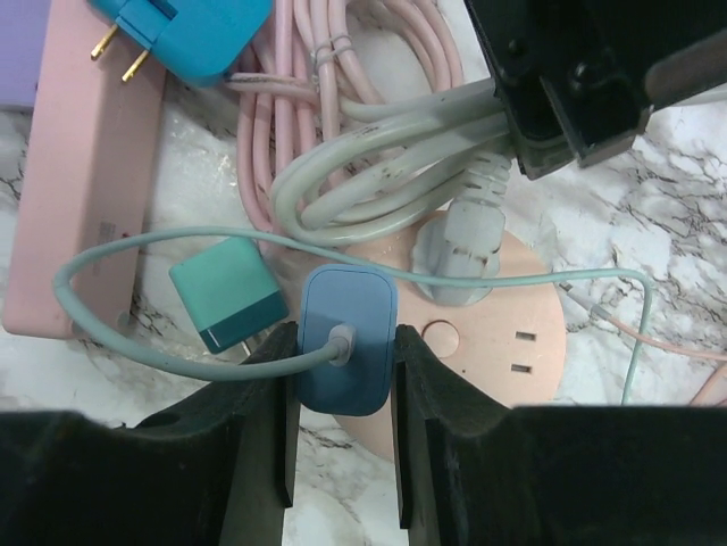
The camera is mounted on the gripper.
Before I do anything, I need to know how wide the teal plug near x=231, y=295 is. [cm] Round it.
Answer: I'd put it at 4 centimeters.
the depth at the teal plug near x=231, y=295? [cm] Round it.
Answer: Looks like 20 centimeters.
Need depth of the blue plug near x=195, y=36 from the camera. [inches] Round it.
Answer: Maybe 7 inches.
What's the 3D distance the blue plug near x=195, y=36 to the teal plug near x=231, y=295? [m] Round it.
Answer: They're about 0.11 meters apart.
